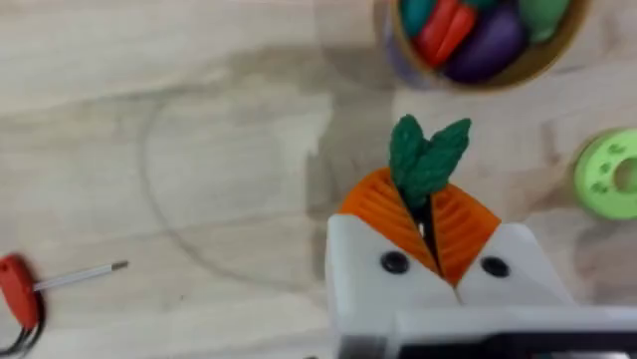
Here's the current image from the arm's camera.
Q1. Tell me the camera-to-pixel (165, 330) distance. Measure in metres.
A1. roughly 0.382 metres

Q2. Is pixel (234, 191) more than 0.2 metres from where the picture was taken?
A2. yep

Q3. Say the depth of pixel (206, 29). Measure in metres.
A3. roughly 0.356 metres

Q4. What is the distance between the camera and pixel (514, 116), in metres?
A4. roughly 0.370 metres

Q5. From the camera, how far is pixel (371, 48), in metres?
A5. roughly 0.360 metres

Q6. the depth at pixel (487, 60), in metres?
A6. roughly 0.307 metres

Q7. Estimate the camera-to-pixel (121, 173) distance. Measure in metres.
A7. roughly 0.368 metres

